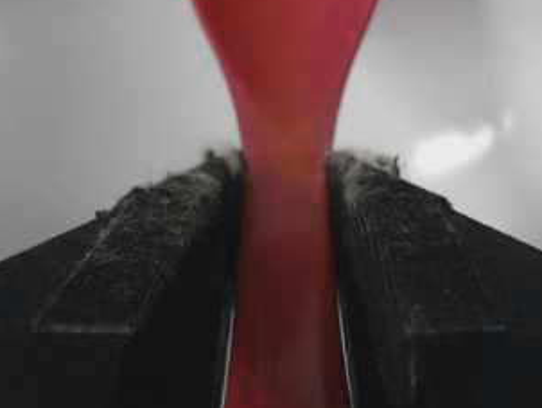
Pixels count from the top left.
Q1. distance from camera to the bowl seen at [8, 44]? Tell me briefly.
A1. The depth at the bowl seen at [8, 44] is 23.3 centimeters.

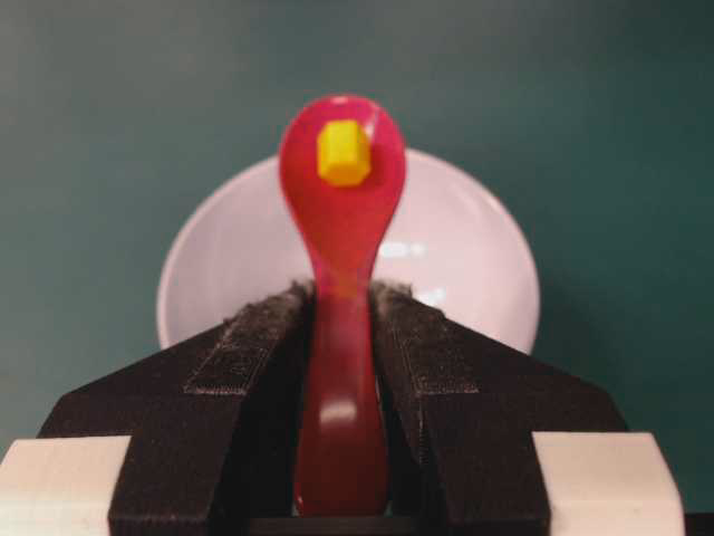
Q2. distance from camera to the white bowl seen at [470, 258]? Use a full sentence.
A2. The depth at the white bowl seen at [470, 258] is 33.3 centimeters.

